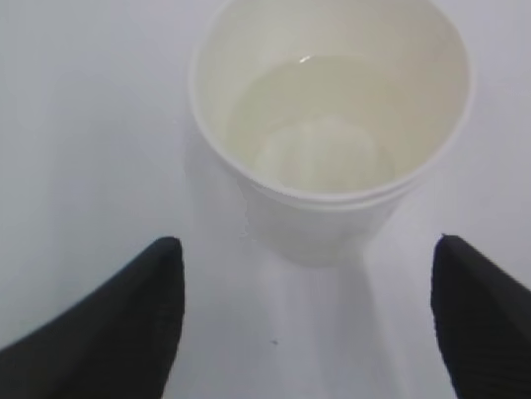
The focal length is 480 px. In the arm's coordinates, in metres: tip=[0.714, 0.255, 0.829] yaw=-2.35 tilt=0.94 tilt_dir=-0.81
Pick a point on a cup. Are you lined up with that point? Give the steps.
Cup: pixel (323, 228)
Spot straight below the gripper: (300, 329)
Gap right in the image ≈ 0.009 m
Gap up in the image ≈ 0.037 m
Image right, in the arm's axes = (cos(yaw), sin(yaw)) = (cos(-2.35), sin(-2.35)) = (-0.703, -0.711)
Image up, in the arm's axes = (-sin(yaw), cos(yaw)) = (0.711, -0.703)
Move = gap right × image right + gap up × image up = 0.009 × (-0.703, -0.711) + 0.037 × (0.711, -0.703) = (0.020, -0.032) m
Target = tip + move = (0.714, 0.255) + (0.020, -0.032) = (0.734, 0.223) m
Length of the move = √(0.020² + (-0.032)²) = 0.038 m
Lined up (within 0.02 m)? 0.038 ≥ 0.02, so no
